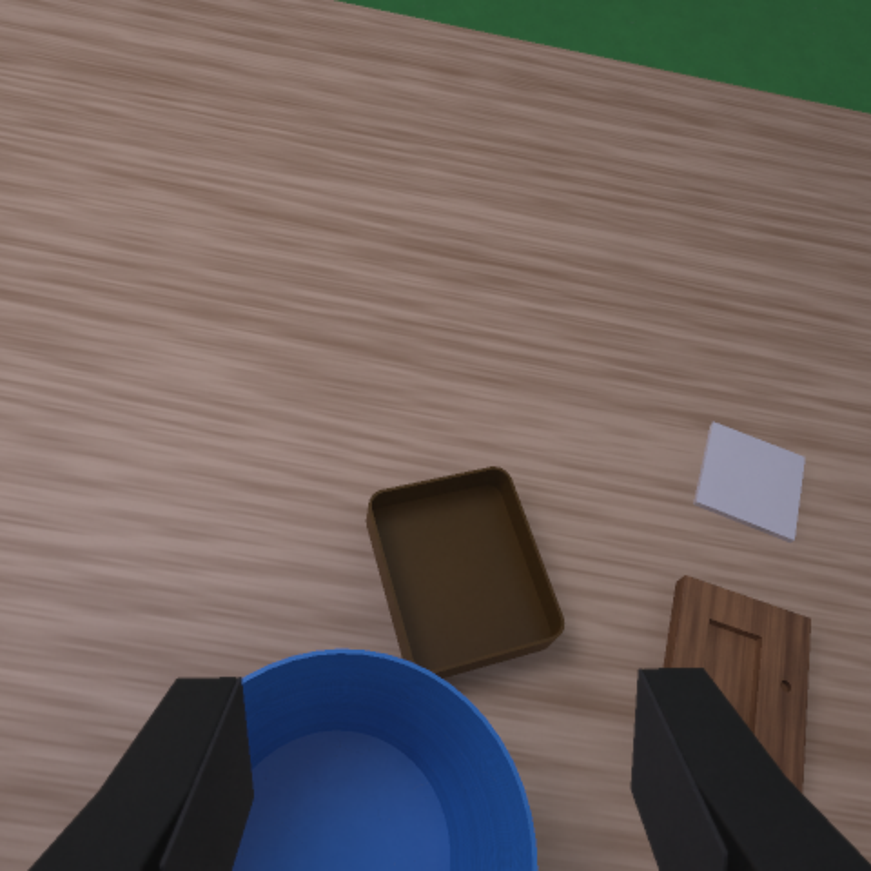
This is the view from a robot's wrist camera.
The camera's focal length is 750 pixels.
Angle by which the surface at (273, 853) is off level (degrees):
0
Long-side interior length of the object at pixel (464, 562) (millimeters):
105
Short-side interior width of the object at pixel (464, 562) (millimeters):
86
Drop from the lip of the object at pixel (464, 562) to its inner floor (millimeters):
22
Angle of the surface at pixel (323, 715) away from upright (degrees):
16
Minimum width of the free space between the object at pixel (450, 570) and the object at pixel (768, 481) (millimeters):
122
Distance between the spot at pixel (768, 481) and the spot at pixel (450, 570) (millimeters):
227
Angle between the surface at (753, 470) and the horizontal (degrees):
0
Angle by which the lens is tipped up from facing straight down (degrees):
30
